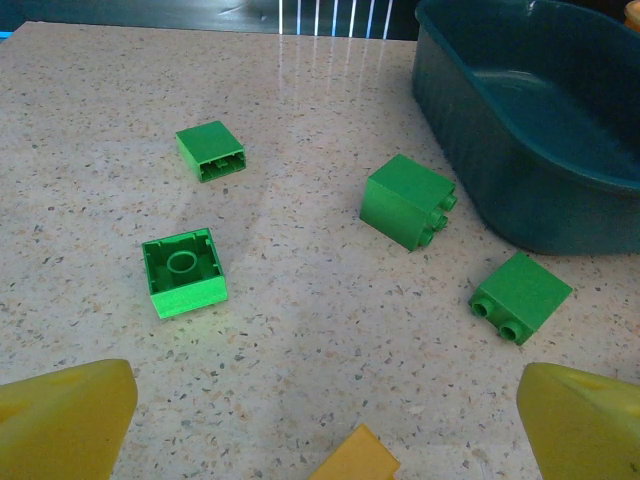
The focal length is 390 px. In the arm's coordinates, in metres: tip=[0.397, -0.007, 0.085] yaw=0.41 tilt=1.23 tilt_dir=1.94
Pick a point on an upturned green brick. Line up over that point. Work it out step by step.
Upturned green brick: at (183, 270)
Where the gripper would land: (308, 462)
Gap right in the picture ~ -0.063 m
Gap up in the picture ~ 0.076 m
Picture right, in the arm's axes = (cos(yaw), sin(yaw)) = (cos(0.41), sin(0.41)) = (0.917, 0.399)
Picture up, in the arm's axes = (-sin(yaw), cos(yaw)) = (-0.399, 0.917)
Move = gap right * picture right + gap up * picture up = -0.063 * (0.917, 0.399) + 0.076 * (-0.399, 0.917) = (-0.088, 0.045) m
New position = tip + move = (0.397, -0.007) + (-0.088, 0.045) = (0.309, 0.038) m
Length of the move = sqrt((-0.088)**2 + 0.045**2) = 0.099 m
Already lined up (within 0.02 m)? 0.099 >= 0.02, so no
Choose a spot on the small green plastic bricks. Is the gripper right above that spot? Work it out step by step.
Small green plastic bricks: at (405, 200)
Where the gripper would land: (308, 462)
Gap right in the picture ~ 0.045 m
Gap up in the picture ~ 0.116 m
Picture right, in the arm's axes = (cos(yaw), sin(yaw)) = (cos(0.41), sin(0.41)) = (0.917, 0.399)
Picture up, in the arm's axes = (-sin(yaw), cos(yaw)) = (-0.399, 0.917)
Move = gap right * picture right + gap up * picture up = 0.045 * (0.917, 0.399) + 0.116 * (-0.399, 0.917) = (-0.005, 0.124) m
New position = tip + move = (0.397, -0.007) + (-0.005, 0.124) = (0.392, 0.117) m
Length of the move = sqrt((-0.005)**2 + 0.124**2) = 0.124 m
Lined up (within 0.02 m)? 0.124 >= 0.02, so no
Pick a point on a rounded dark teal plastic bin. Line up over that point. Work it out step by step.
Rounded dark teal plastic bin: at (500, 130)
Where the gripper would land: (308, 462)
Gap right in the picture ~ 0.091 m
Gap up in the picture ~ 0.139 m
Picture right, in the arm's axes = (cos(yaw), sin(yaw)) = (cos(0.41), sin(0.41)) = (0.917, 0.399)
Picture up, in the arm's axes = (-sin(yaw), cos(yaw)) = (-0.399, 0.917)
Move = gap right * picture right + gap up * picture up = 0.091 * (0.917, 0.399) + 0.139 * (-0.399, 0.917) = (0.028, 0.164) m
New position = tip + move = (0.397, -0.007) + (0.028, 0.164) = (0.425, 0.157) m
Length of the move = sqrt(0.028**2 + 0.164**2) = 0.166 m
Already lined up (within 0.02 m)? 0.166 >= 0.02, so no
